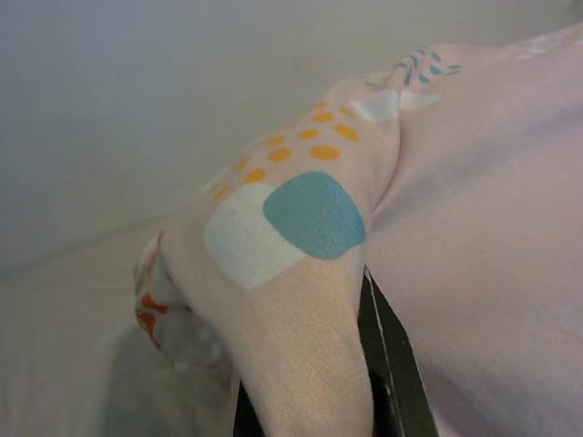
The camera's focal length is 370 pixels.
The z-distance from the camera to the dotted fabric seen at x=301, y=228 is 8 cm.
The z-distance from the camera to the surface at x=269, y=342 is 6 cm.
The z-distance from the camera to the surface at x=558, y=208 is 11 cm.
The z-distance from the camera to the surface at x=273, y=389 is 6 cm.
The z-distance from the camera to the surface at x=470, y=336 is 9 cm.
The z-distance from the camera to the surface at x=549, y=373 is 8 cm.
